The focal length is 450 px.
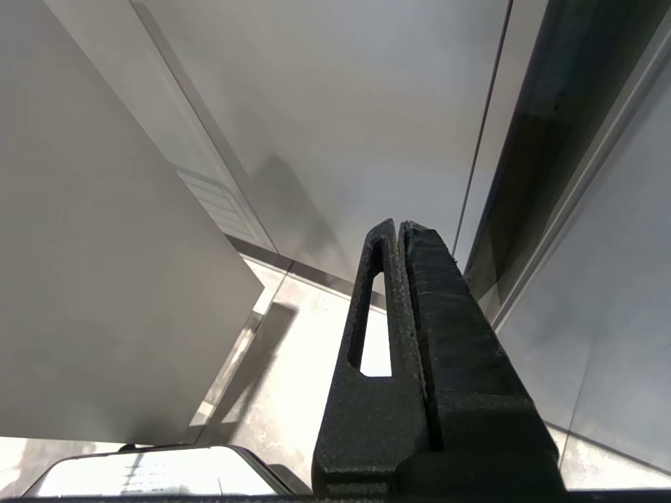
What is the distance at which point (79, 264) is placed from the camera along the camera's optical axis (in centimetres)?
43.5

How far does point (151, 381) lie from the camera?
1.978ft

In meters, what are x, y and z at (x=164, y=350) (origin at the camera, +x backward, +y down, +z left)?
(-0.608, 0.131, 0.225)

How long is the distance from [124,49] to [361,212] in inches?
11.86

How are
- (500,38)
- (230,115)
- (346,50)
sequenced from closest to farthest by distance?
(500,38) < (346,50) < (230,115)

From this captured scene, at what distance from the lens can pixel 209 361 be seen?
73.9 cm

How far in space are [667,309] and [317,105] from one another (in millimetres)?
311

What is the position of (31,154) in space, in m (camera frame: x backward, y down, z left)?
(-0.360, -0.075, 0.234)

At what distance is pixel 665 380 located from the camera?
33.9 cm

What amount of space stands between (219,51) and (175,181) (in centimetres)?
17.2

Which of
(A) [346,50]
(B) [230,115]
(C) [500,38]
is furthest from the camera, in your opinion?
(B) [230,115]

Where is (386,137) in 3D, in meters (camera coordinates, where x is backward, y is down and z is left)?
(-0.400, -0.102, -0.046)

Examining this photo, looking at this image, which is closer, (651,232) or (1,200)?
(651,232)

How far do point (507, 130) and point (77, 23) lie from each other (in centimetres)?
42.3

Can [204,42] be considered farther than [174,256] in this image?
No

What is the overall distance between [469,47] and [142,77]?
36.5cm

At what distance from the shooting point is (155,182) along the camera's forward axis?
19.32 inches

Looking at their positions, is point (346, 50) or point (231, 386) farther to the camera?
point (231, 386)

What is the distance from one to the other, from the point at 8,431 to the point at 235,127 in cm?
36.8

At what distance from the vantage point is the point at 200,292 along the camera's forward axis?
64.5 cm

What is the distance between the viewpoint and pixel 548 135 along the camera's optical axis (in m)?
0.302

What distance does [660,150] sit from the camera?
17.5 centimetres

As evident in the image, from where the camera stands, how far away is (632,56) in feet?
0.564
